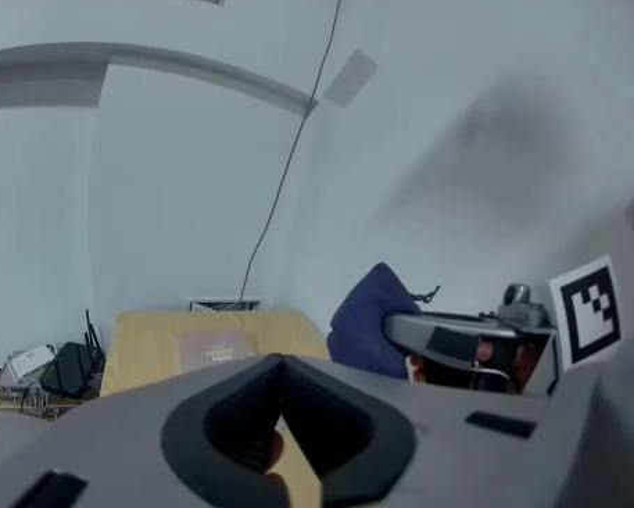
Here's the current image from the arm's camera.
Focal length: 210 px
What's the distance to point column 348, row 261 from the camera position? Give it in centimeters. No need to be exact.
65 centimeters
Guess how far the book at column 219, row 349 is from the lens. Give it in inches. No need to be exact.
17 inches
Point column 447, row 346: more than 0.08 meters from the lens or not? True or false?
true
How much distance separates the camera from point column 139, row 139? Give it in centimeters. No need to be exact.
41 centimeters
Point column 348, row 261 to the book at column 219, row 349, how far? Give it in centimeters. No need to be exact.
44 centimeters
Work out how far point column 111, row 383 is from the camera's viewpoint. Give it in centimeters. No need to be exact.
25 centimeters
